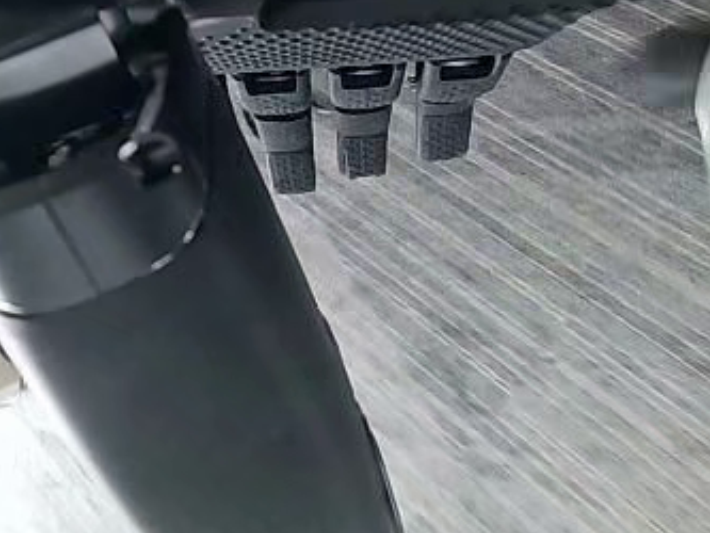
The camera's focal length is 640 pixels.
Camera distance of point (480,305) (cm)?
72.6cm
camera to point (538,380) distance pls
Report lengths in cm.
71.7cm
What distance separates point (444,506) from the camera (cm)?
84.8cm
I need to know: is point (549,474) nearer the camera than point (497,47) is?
no
